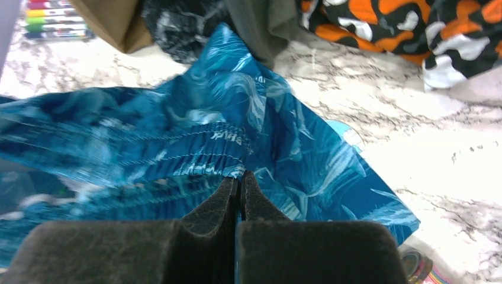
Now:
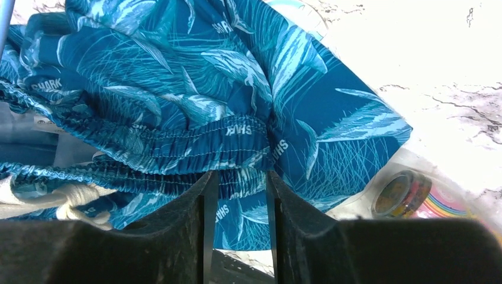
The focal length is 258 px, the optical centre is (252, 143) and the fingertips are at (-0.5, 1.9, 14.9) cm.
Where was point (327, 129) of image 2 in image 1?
[364, 216]
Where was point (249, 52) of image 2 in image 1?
[308, 151]
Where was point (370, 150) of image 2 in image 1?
[392, 233]
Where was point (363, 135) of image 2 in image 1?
[388, 222]
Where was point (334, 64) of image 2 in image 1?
[370, 172]
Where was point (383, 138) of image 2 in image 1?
[401, 226]
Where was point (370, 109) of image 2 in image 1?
[393, 206]
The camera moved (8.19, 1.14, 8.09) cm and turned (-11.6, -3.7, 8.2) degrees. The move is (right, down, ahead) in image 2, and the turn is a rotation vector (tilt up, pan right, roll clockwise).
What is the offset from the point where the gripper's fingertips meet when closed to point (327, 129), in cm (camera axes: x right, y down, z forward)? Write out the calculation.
In image 1: (364, 216)
Lens distortion: small
With the camera's turn undone = (364, 216) rotated by (11.6, 3.7, -8.2) degrees = (386, 146)
Parallax in x = 386 - 327 = 59 px
Pixels from centre = 386 - 252 = 134 px
Depth = (focal length * move right - pixels from centre * move ahead) / parallax = (258 * 8.19 - 134 * 8.09) / 59 = (2113.02 - 1084.06) / 59 = 1028.96 / 59 = 17.4 cm
Right of the camera = (x - centre x) * depth / focal length = (327 - 252) * 17.4 / 258 = 5.1 cm
Down from the camera = (y - centre y) * depth / focal length = (129 - 143) * 17.4 / 258 = -0.9 cm
Offset = (right, down, depth) - fingertips = (5.1, -0.9, 17.4) - (-0.5, 1.9, 14.9) = (5.6, -2.8, 2.5) cm
Between the fingers? no
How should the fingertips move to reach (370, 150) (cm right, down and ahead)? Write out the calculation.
In image 1: (392, 233)
Lens distortion: small
With the camera's turn undone = (392, 233) rotated by (11.6, 3.7, -8.2) degrees = (416, 158)
Parallax in x = 416 - 370 = 46 px
Pixels from centre = 416 - 252 = 164 px
Depth = (focal length * move right - pixels from centre * move ahead) / parallax = (258 * 8.19 - 164 * 8.09) / 46 = (2113.02 - 1326.76) / 46 = 786.26 / 46 = 17.1 cm
Right of the camera = (x - centre x) * depth / focal length = (370 - 252) * 17.1 / 258 = 7.8 cm
Down from the camera = (y - centre y) * depth / focal length = (150 - 143) * 17.1 / 258 = 0.5 cm
Offset = (right, down, depth) - fingertips = (7.8, 0.5, 17.1) - (-0.5, 1.9, 14.9) = (8.3, -1.4, 2.2) cm
Between the fingers? no
